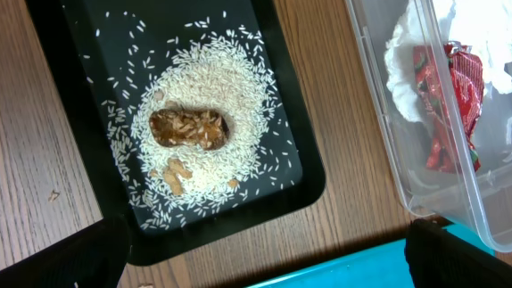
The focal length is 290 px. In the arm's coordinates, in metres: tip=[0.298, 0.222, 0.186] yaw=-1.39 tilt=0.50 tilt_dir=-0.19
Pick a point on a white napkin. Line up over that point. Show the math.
White napkin: at (487, 20)
Where the gripper would land: (229, 164)
Error right in the picture ≈ 0.260 m
Error up in the picture ≈ 0.151 m
Picture right, in the arm's axes = (cos(yaw), sin(yaw)) = (cos(-1.39), sin(-1.39)) = (0.180, -0.984)
Picture up, in the arm's axes = (-sin(yaw), cos(yaw)) = (0.984, 0.180)
Move = error right × picture right + error up × picture up = 0.260 × (0.180, -0.984) + 0.151 × (0.984, 0.180) = (0.195, -0.229) m
Target = tip + move = (0.298, 0.222) + (0.195, -0.229) = (0.493, -0.007) m
Distance to move = √(0.195² + (-0.229)²) = 0.301 m
Lined up already (within 0.02 m)? 0.301 ≥ 0.02, so no
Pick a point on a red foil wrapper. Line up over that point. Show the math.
Red foil wrapper: at (466, 64)
Where the gripper would land: (229, 164)
Error right in the picture ≈ 0.208 m
Error up in the picture ≈ 0.095 m
Picture right, in the arm's axes = (cos(yaw), sin(yaw)) = (cos(-1.39), sin(-1.39)) = (0.180, -0.984)
Picture up, in the arm's axes = (-sin(yaw), cos(yaw)) = (0.984, 0.180)
Move = error right × picture right + error up × picture up = 0.208 × (0.180, -0.984) + 0.095 × (0.984, 0.180) = (0.131, -0.188) m
Target = tip + move = (0.298, 0.222) + (0.131, -0.188) = (0.429, 0.034) m
Distance to move = √(0.131² + (-0.188)²) = 0.229 m
Lined up already (within 0.02 m)? 0.229 ≥ 0.02, so no
